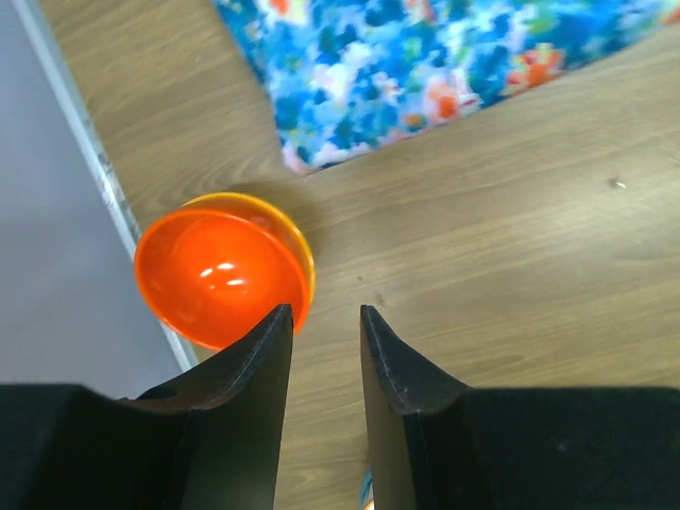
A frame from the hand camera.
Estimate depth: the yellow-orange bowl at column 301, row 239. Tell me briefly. That's 27.7 cm.
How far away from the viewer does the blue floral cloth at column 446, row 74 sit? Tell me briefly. Maybe 24.7 cm.
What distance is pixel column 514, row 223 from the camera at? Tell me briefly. I'd say 31.4 cm.
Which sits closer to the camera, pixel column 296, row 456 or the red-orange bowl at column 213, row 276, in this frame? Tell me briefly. It looks like the red-orange bowl at column 213, row 276 is nearer.
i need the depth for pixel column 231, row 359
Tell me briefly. I'd estimate 9.3 cm.
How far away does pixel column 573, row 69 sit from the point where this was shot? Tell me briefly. It's about 25.3 cm away.
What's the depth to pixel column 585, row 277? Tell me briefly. I'd say 32.3 cm.
